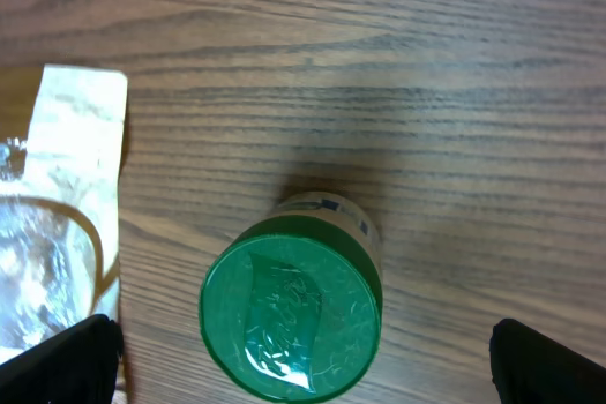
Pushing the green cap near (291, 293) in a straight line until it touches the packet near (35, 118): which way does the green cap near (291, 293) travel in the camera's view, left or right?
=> left
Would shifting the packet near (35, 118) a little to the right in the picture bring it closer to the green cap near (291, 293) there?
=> yes
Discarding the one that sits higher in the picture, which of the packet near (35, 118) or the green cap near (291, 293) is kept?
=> the green cap
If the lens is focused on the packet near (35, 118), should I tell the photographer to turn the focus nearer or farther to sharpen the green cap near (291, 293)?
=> nearer
